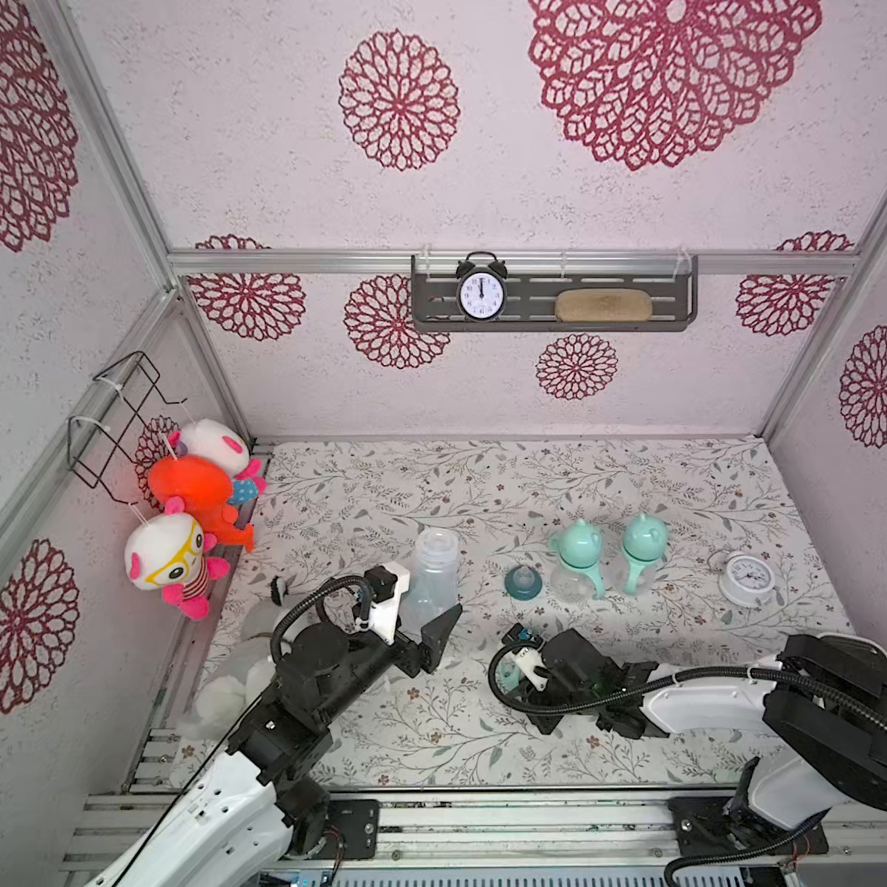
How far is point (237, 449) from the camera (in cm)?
96.6
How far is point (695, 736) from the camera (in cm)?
83.7
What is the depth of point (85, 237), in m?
0.781
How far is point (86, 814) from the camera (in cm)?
77.9
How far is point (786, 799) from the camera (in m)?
0.594
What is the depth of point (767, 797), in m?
0.614
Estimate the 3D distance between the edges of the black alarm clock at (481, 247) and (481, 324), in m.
0.130
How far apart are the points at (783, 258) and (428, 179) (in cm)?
61.7
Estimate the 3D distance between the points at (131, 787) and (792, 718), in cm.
89.0
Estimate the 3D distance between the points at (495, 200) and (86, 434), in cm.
69.1
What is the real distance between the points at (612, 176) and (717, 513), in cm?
65.3
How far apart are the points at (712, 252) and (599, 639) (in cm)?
69.5
